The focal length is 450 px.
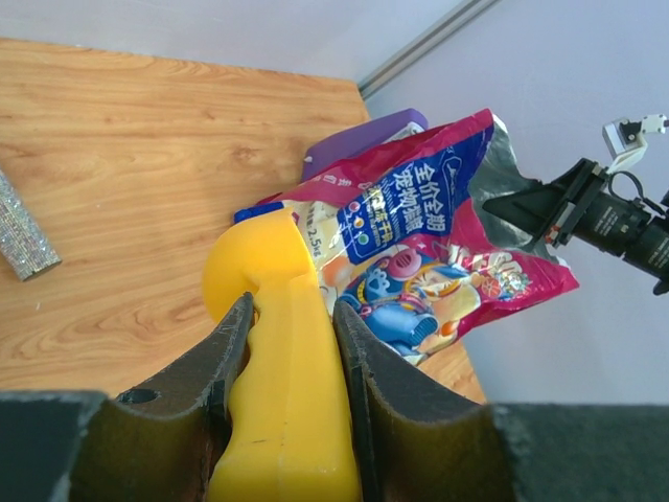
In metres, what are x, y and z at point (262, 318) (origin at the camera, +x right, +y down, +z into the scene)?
(-0.020, 0.019, 0.124)

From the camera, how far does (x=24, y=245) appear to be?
38.0cm

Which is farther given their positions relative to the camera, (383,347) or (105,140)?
(105,140)

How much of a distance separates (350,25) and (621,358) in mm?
709

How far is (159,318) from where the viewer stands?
1.586 ft

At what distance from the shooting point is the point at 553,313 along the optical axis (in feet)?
2.745

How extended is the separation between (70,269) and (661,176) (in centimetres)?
81.1

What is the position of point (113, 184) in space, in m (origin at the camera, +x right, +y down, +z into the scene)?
(-0.252, -0.076, 0.496)

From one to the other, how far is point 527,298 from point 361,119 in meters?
0.553

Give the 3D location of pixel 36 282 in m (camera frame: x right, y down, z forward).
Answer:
(-0.285, 0.030, 0.407)

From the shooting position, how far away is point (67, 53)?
19.88 inches

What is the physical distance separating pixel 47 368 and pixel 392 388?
1.386 ft

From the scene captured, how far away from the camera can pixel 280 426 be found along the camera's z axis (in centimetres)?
7.7

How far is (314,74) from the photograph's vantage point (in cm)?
83.9

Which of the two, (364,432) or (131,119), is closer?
(364,432)

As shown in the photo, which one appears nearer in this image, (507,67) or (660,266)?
(660,266)

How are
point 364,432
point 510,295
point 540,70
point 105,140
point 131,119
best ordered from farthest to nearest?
point 540,70, point 131,119, point 105,140, point 510,295, point 364,432

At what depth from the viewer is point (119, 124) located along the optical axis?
1.720ft

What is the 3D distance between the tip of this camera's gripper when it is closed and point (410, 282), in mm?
326

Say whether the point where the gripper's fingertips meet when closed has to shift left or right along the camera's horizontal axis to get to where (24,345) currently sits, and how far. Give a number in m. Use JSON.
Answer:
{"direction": "left", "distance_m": 0.268}

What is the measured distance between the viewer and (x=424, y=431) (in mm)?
44

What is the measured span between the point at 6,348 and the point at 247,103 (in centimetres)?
47.4

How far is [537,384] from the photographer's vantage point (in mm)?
876

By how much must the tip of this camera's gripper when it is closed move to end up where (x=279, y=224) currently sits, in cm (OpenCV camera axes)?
(-0.8, -2.9, 2.5)

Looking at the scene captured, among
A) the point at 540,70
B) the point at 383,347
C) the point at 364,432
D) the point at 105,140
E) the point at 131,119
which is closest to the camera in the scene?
the point at 364,432

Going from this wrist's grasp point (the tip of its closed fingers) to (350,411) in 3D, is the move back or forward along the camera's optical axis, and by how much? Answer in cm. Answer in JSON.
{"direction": "back", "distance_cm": 5.7}

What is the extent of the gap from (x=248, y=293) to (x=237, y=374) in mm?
56
